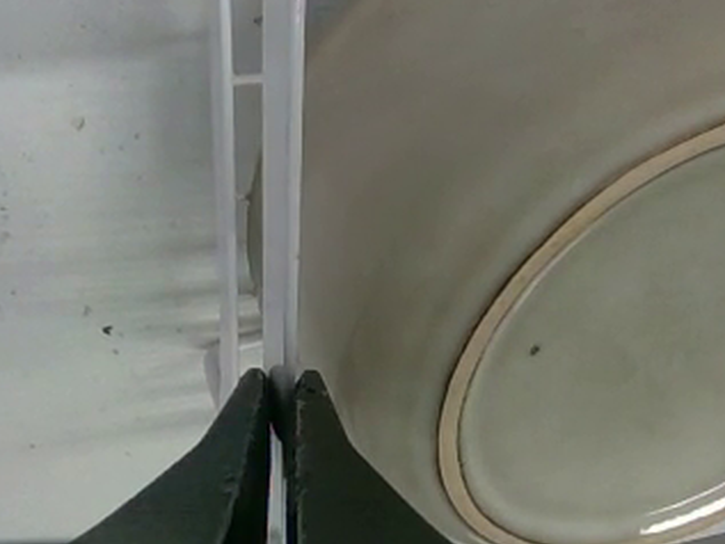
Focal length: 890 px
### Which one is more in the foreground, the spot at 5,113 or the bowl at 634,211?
the bowl at 634,211

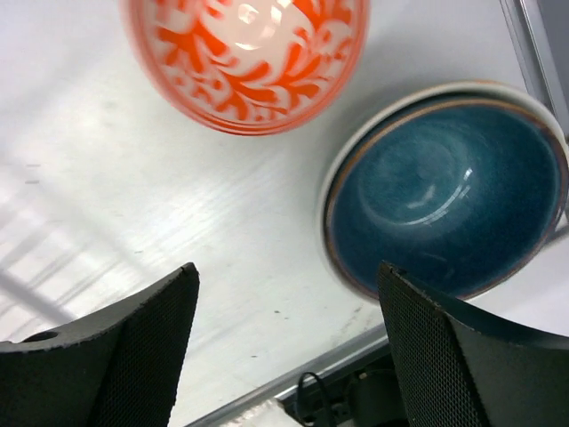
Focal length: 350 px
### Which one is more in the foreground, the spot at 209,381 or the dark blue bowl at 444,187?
the dark blue bowl at 444,187

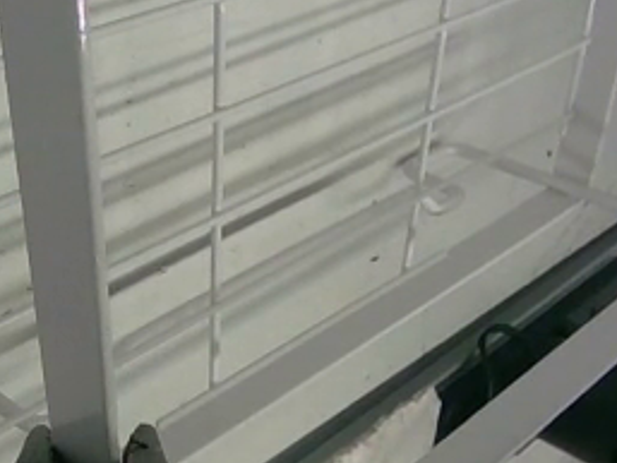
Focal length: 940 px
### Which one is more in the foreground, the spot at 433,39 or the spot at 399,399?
the spot at 433,39

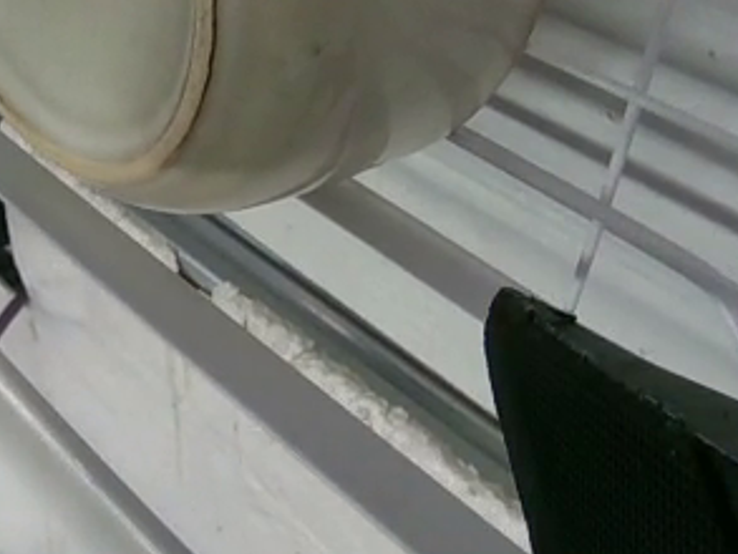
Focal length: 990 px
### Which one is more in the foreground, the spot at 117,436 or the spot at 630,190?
the spot at 630,190

